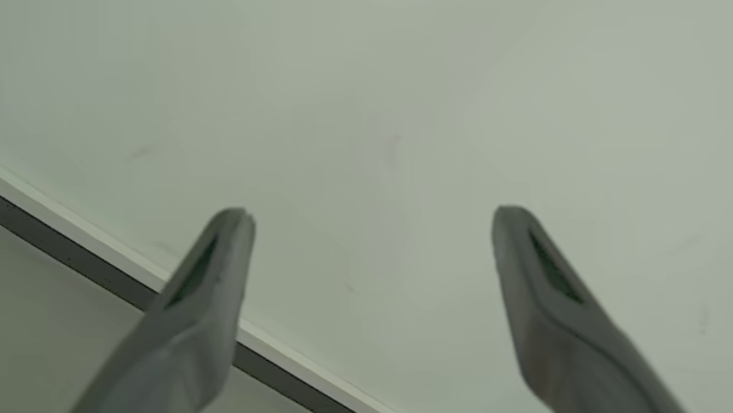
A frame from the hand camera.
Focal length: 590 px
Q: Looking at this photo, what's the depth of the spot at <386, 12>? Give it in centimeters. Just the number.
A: 53.8
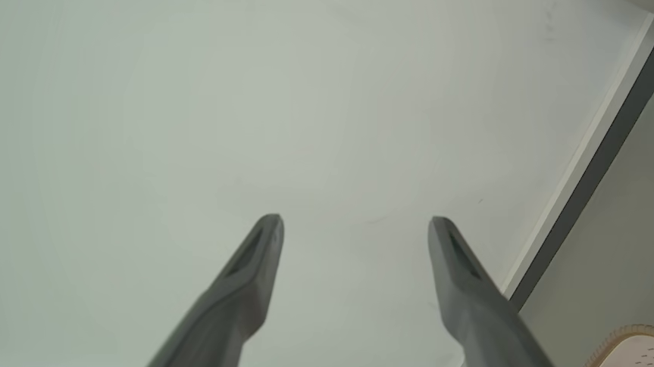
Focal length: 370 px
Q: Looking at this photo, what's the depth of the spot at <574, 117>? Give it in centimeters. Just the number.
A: 55.4
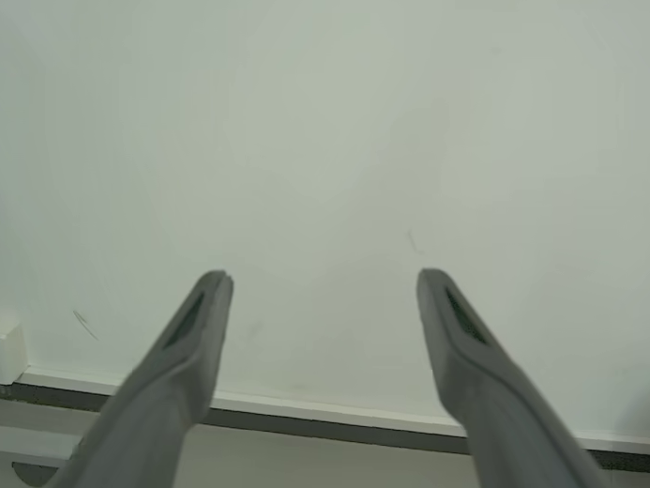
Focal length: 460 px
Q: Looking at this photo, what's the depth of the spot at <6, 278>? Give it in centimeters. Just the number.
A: 65.1
